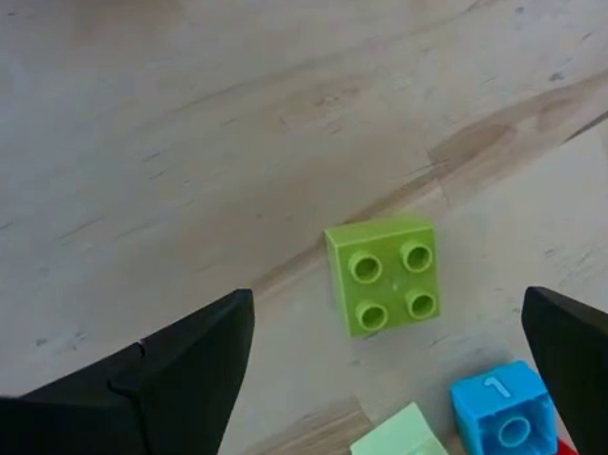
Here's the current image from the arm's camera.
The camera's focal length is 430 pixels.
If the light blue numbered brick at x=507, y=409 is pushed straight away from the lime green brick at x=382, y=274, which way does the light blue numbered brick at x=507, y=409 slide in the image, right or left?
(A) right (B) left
(A) right
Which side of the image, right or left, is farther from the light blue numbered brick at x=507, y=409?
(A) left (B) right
(A) left
